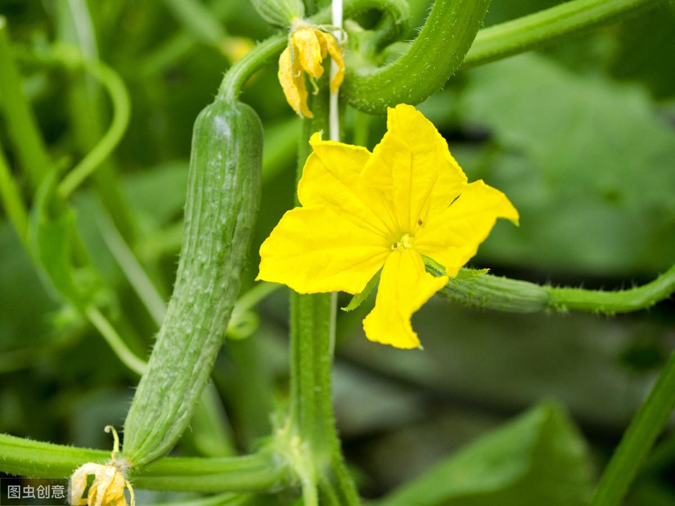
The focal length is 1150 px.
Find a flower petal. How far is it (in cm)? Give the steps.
Location: (320, 252)
Edges: (260, 249), (387, 254)
Size in the image = √((387 - 260)² + (254 - 249)²) = 127 px
Real size ≈ 2.9 cm
Depth = focal length × real size / size in the image = 1150 × 2.9 / 127 = 26.3 cm
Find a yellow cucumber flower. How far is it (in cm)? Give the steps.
Location: (383, 223)
Edges: (257, 278), (480, 181)
Size in the image = √((480 - 257)² + (278 - 181)²) = 243 px
Real size ≈ 5.6 cm
Depth = focal length × real size / size in the image = 1150 × 5.6 / 243 = 26.5 cm
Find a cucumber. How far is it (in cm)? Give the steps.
Location: (199, 277)
Edges: (151, 461), (245, 104)
Size in the image = √((245 - 151)² + (461 - 104)²) = 369 px
Real size ≈ 9.2 cm
Depth = focal length × real size / size in the image = 1150 × 9.2 / 369 = 28.7 cm
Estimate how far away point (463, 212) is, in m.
0.256
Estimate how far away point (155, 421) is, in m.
0.278
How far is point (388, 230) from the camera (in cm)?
27.1
